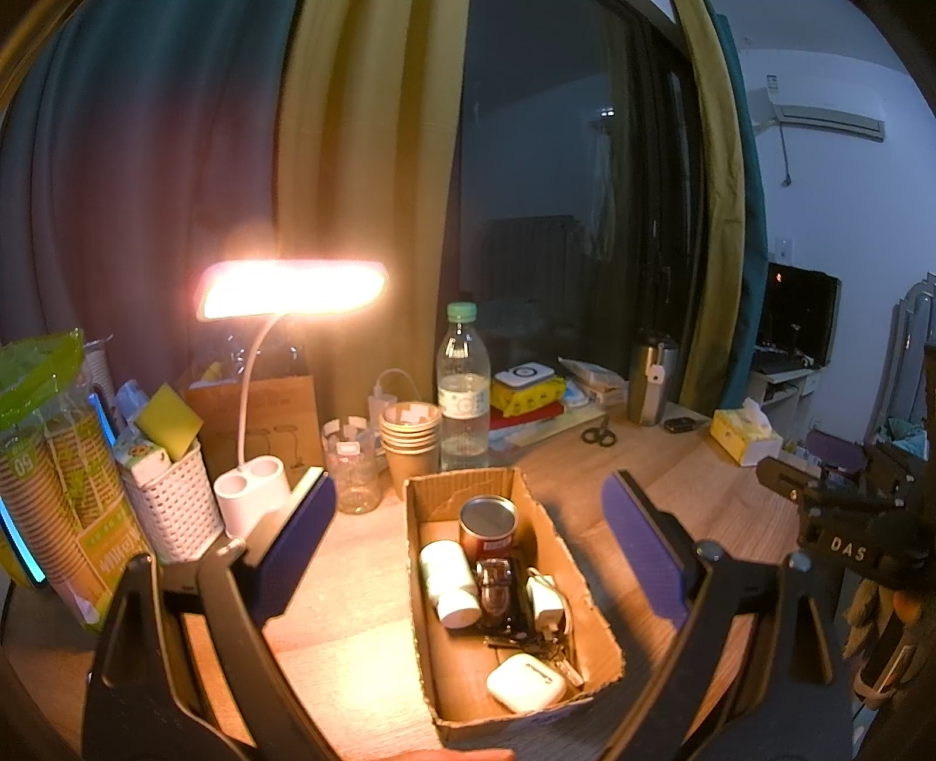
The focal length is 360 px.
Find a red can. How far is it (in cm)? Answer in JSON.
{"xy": [488, 524], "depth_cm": 30.7}
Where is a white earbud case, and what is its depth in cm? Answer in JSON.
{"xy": [525, 682], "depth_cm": 18.2}
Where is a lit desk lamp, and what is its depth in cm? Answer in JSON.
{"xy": [252, 492], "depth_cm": 31.9}
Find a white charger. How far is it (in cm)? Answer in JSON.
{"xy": [543, 600], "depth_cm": 24.3}
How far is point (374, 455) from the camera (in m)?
0.401
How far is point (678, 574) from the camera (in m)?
0.064
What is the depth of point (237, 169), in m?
0.359
